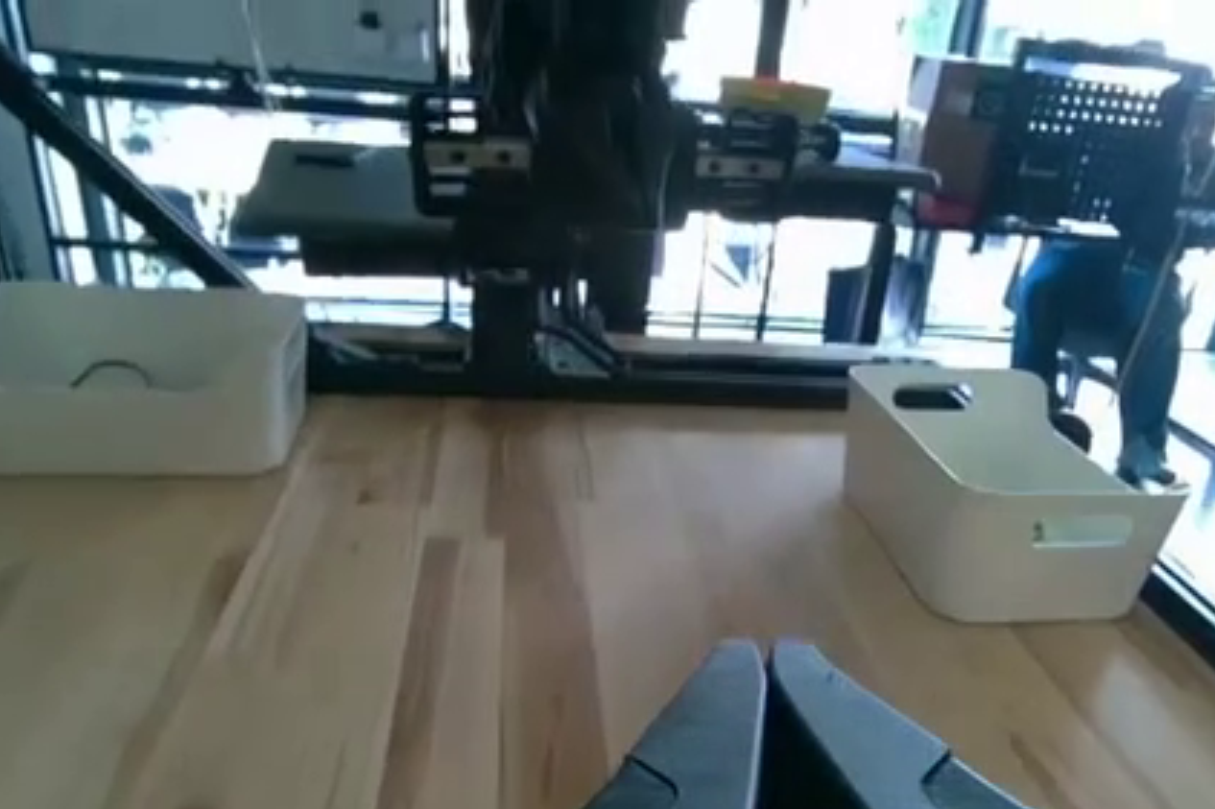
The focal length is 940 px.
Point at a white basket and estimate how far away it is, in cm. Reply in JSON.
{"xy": [1020, 534], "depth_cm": 47.2}
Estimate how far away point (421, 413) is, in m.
0.689
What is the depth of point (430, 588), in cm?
47.9
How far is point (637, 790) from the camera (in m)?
0.068
